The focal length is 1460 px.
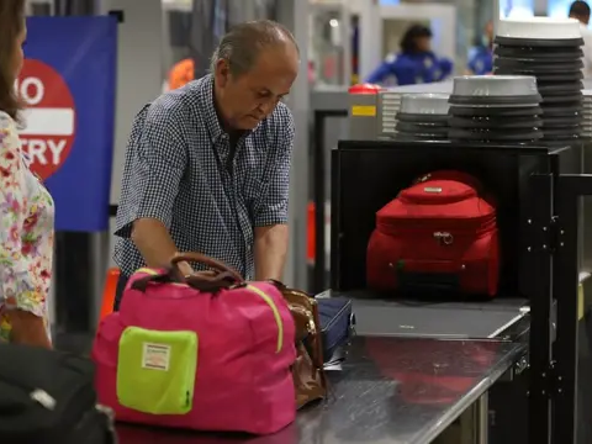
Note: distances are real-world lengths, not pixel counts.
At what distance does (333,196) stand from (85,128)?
1.87 metres

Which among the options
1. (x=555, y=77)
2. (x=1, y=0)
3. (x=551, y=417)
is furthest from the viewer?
(x=555, y=77)

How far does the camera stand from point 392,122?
476 centimetres

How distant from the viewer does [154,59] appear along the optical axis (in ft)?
20.3

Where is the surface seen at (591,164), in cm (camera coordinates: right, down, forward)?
(94, -18, 466)

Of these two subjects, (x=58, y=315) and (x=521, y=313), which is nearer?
(x=521, y=313)

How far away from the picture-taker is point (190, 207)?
3694 millimetres

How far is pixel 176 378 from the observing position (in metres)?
2.59

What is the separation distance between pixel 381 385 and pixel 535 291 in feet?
2.17

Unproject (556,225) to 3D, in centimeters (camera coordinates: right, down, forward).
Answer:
(65, 1, 362)

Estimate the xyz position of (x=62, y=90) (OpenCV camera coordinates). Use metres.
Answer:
(-0.95, -0.53, 5.89)

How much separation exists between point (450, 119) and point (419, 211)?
49 cm

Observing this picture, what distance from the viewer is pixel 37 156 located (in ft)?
19.4

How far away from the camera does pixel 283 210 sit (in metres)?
3.85

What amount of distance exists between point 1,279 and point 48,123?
326 centimetres

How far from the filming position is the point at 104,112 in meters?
5.83

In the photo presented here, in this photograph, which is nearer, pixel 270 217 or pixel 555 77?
pixel 270 217

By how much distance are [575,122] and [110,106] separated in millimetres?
2033

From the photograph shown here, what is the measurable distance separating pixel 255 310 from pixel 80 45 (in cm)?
347

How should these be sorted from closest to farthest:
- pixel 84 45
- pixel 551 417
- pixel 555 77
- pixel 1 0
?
pixel 1 0
pixel 551 417
pixel 555 77
pixel 84 45

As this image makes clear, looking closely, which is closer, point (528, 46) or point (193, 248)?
point (193, 248)

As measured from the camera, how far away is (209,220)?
146 inches

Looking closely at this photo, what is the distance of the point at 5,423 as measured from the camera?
2037 millimetres
